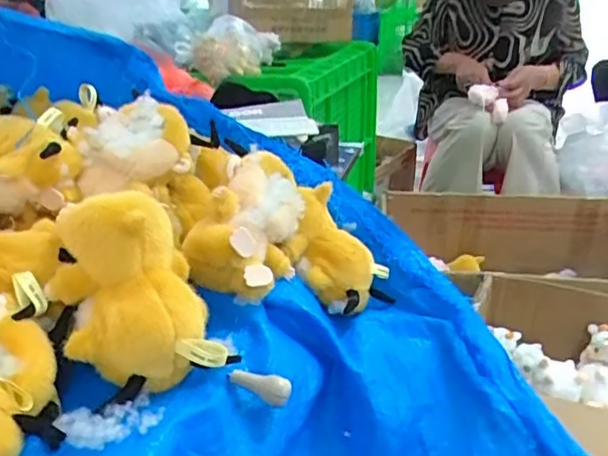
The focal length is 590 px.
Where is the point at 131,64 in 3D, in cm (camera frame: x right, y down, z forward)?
(-21.1, -20.0, 72.7)

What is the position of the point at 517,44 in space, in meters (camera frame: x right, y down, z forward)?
(0.610, -0.524, 1.695)

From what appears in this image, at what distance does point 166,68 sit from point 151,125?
1.307ft

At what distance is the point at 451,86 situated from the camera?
1628 millimetres

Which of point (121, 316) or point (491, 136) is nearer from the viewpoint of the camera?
point (121, 316)

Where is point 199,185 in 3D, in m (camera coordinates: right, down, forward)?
(-0.111, -0.044, 0.627)

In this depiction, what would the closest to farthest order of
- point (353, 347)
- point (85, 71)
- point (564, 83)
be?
point (353, 347) → point (85, 71) → point (564, 83)

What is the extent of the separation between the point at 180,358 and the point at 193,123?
0.379 metres

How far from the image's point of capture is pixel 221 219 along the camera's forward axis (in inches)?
20.48

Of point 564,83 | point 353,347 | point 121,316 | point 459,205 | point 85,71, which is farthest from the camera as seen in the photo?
point 564,83

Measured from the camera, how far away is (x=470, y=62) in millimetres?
1443

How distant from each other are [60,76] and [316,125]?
0.325 metres

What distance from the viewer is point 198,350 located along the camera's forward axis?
0.411 m

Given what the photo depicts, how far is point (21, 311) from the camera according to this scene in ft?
1.337

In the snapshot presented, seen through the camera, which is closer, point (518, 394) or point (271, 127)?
point (518, 394)

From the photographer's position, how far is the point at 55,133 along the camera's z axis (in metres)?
0.524

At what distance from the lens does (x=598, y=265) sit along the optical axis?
150.3 cm

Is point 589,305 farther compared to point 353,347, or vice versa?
point 589,305

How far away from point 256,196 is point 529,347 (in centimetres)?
77.4

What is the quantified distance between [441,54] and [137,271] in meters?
1.272

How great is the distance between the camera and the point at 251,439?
1.435 feet

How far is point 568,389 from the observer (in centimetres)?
98.8

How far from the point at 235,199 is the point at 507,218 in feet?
3.806
